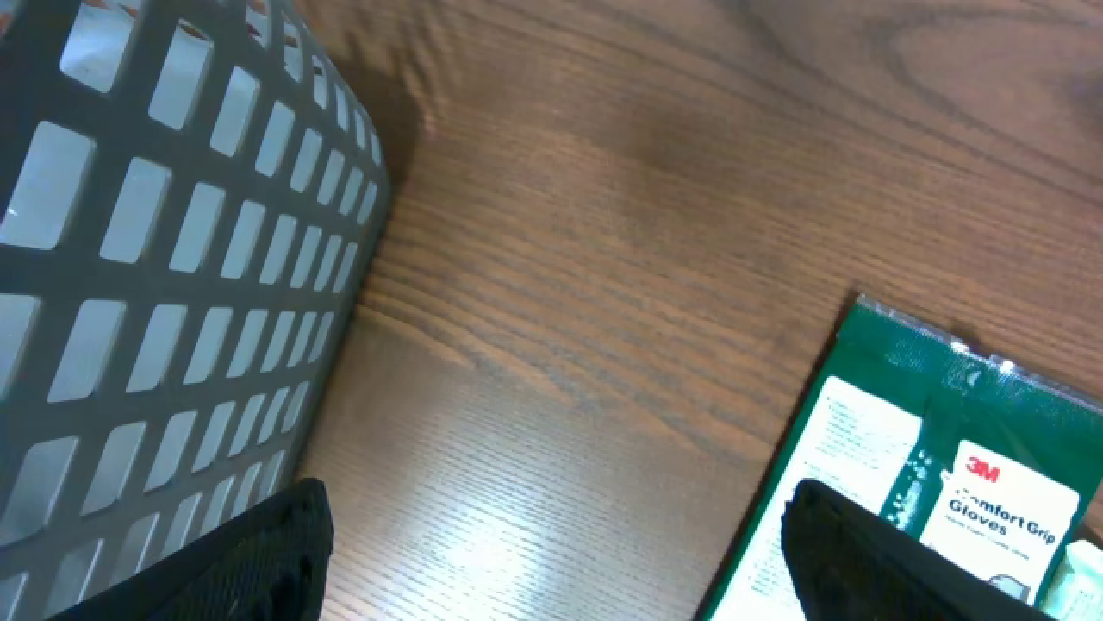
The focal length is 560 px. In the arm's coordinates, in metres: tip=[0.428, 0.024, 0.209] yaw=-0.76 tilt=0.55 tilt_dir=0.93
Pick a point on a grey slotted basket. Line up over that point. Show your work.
Grey slotted basket: at (197, 190)
Where the gripper would land: (580, 406)
Offset right in the image ≈ -0.104 m
Offset up in the image ≈ 0.072 m
Image right, in the arm's axes = (cos(yaw), sin(yaw)) = (cos(-0.76), sin(-0.76)) = (0.725, -0.689)
Image up, in the arm's axes = (-sin(yaw), cos(yaw)) = (0.689, 0.725)
Move = offset right × image right + offset up × image up = -0.104 × (0.725, -0.689) + 0.072 × (0.689, 0.725) = (-0.026, 0.124) m
New position = tip + move = (0.428, 0.024) + (-0.026, 0.124) = (0.402, 0.148) m
Distance to move = √((-0.026)² + 0.124²) = 0.127 m
Already lined up (within 0.02 m)? 0.127 ≥ 0.02, so no
